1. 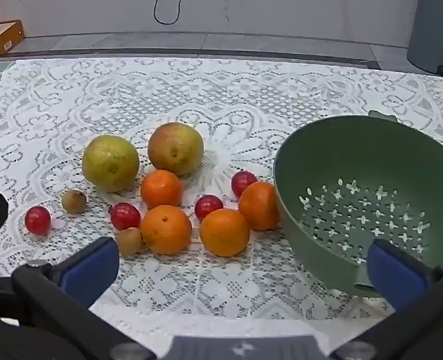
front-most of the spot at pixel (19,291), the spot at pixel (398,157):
the spot at pixel (19,291)
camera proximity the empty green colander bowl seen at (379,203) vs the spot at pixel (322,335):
the spot at pixel (322,335)
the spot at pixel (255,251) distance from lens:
372 millimetres
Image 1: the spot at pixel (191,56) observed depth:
1638 millimetres
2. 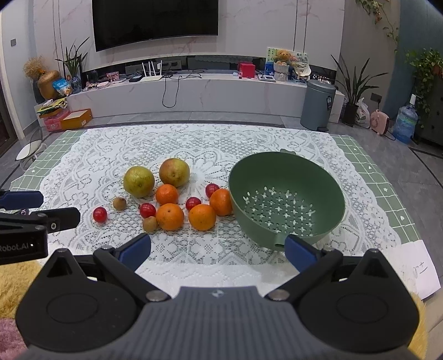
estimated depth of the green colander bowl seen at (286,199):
408 millimetres
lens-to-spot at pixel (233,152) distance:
538 millimetres
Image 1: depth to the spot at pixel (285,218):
299 millimetres
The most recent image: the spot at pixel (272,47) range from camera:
1572 millimetres
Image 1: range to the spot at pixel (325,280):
304 millimetres
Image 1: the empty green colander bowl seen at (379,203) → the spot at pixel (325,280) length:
148 millimetres
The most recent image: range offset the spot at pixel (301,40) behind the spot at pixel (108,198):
1066 millimetres
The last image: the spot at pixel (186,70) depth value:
1807 millimetres
